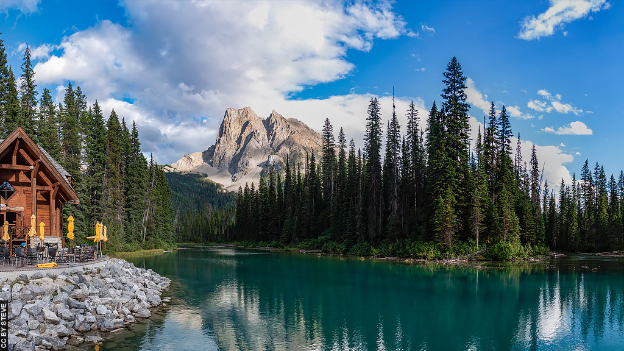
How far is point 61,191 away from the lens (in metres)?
27.8

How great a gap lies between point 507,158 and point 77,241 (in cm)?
5845

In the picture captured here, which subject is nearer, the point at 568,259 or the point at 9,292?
the point at 9,292

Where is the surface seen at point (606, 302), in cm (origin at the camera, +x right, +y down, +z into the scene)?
(1912, 825, 2394)

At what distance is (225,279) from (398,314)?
18.8 m

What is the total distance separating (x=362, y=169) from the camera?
72.3 meters

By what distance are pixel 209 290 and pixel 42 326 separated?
14205 mm

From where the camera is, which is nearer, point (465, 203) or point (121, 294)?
point (121, 294)

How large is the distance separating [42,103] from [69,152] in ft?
20.6

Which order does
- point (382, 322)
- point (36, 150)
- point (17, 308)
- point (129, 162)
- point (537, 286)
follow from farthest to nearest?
point (129, 162), point (537, 286), point (36, 150), point (382, 322), point (17, 308)

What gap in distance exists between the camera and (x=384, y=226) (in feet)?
202

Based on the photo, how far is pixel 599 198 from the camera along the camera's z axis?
79062 mm

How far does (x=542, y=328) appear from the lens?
18344 millimetres

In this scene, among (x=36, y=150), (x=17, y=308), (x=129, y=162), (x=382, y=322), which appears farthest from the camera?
(x=129, y=162)

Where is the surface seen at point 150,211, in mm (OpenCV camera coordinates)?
(-30044, 6645, 68750)

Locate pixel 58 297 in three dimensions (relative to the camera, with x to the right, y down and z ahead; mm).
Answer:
(-11166, 5361, 16266)

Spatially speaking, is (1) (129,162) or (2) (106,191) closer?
(2) (106,191)

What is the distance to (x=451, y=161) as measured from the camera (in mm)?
51031

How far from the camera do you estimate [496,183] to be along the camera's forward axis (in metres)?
54.4

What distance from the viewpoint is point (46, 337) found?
13.9 meters

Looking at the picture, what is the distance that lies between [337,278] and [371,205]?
3041 cm

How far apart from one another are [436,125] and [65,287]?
172 ft

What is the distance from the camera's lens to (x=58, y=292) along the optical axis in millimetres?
16859
